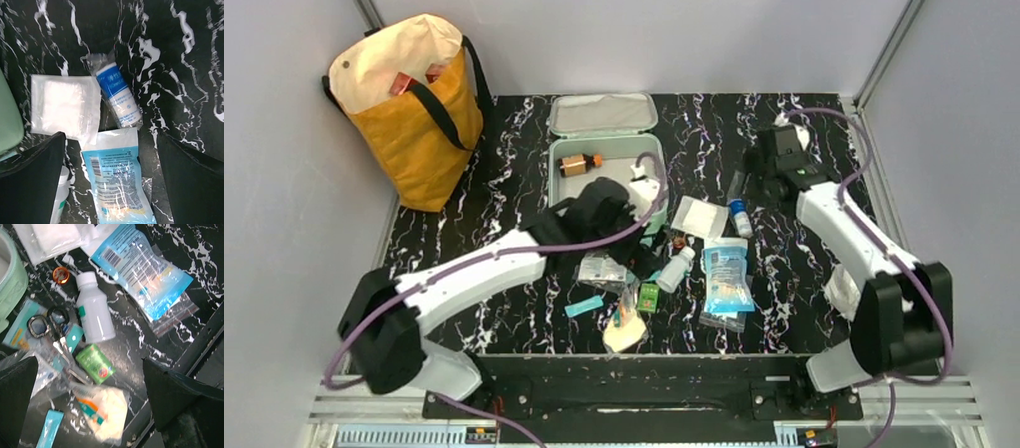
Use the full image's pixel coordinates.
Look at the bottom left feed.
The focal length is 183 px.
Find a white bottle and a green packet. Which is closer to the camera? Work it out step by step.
White bottle: at (93, 315), depth ~ 25.1 cm
Green packet: at (95, 362), depth ~ 27.9 cm
Comparison: 25.1 < 27.9
Closer: white bottle
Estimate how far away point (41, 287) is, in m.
0.28
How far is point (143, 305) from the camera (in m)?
0.29
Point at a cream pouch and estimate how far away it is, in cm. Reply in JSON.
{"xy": [104, 410], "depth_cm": 28.3}
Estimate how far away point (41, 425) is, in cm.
28.2
